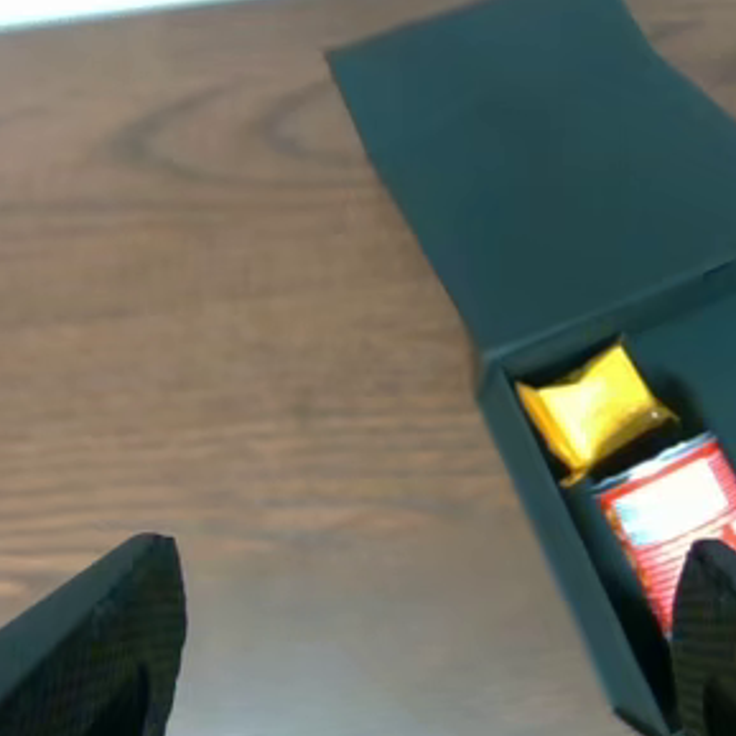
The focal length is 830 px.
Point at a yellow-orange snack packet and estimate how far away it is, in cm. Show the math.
Position in the image: (597, 408)
Edge pixels: (575, 370), (618, 446)
Span in pixels = sqrt((618 - 575)^2 + (446 - 370)^2) = 87 px
Actual span ≈ 4.5 cm
Depth = focal length * actual span / span in pixels = 830 * 4.5 / 87 = 42.9 cm
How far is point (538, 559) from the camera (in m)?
0.447
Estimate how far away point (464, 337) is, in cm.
48.5
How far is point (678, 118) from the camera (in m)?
0.501
